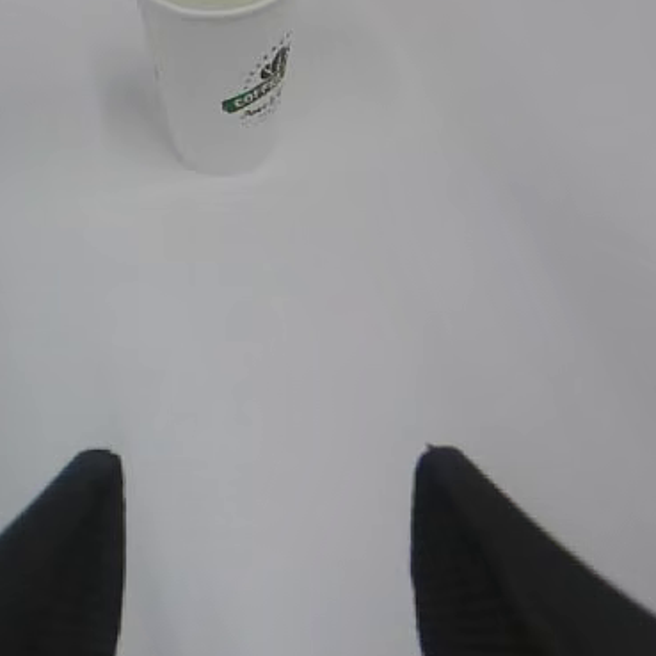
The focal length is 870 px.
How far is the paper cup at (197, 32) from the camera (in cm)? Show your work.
True span ≈ 7.2 cm
Opposite edges: (145, 24), (290, 48)
Span in pixels = √((290 − 145)² + (48 − 24)²) = 147 px
Depth = focal length × true span / span in pixels = 870 × 7.2 / 147 = 42.6 cm
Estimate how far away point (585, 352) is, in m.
0.408
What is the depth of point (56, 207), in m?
0.474
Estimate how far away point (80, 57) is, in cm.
54.6
